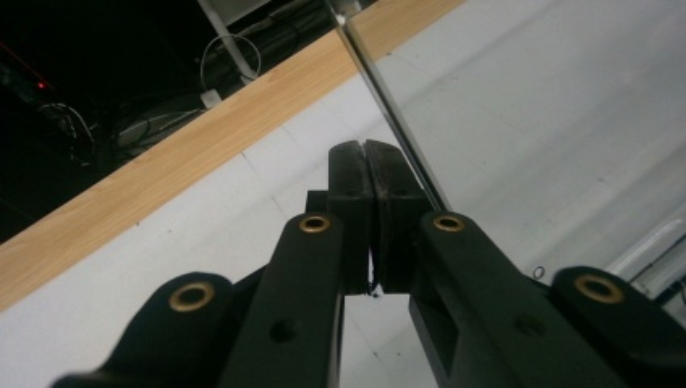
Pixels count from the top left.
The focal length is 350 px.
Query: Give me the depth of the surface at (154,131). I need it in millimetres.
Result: 1530mm, roughly.
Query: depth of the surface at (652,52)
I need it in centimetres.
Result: Around 17.9cm.
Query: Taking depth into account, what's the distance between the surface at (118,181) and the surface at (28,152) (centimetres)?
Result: roughly 108.6cm
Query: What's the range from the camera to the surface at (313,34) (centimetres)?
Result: I'd estimate 162.4cm.
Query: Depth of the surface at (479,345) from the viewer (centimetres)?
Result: The surface at (479,345) sits about 5.4cm away.
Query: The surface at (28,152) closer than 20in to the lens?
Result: no
